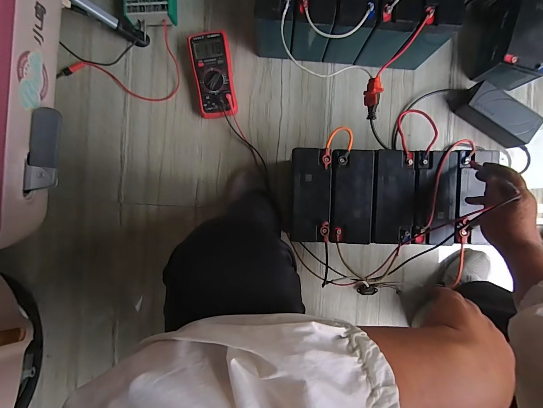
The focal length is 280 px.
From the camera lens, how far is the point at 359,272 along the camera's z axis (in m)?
0.686

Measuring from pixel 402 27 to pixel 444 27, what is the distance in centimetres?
7.4

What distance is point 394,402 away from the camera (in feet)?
0.535

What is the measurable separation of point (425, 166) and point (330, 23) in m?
0.324

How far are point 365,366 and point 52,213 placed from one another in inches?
31.12

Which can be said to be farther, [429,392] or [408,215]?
[408,215]

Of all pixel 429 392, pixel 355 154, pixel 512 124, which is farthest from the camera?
pixel 512 124

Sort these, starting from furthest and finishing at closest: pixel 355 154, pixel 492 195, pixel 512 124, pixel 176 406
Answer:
pixel 512 124 > pixel 355 154 > pixel 492 195 > pixel 176 406

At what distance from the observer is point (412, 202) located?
1.691ft

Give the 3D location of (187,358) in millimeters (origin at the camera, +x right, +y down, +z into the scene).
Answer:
(-49, 90, 162)

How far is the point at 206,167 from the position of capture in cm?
69.1

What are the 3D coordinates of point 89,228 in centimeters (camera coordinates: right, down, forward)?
(-45.6, 6.1, 69.2)

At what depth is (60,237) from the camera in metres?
0.690

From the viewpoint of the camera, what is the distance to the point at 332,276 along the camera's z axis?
665mm

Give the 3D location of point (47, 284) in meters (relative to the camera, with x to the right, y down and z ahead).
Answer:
(-0.569, 0.204, 0.702)

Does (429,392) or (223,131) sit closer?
(429,392)

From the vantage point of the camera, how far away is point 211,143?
0.689m

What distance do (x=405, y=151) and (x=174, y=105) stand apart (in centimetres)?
54.5

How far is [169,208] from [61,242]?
28.8cm

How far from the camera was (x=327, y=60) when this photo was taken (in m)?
0.673

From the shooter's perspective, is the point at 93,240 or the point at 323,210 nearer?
the point at 323,210

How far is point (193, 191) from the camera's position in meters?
0.691

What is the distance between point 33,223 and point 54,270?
10.16 inches
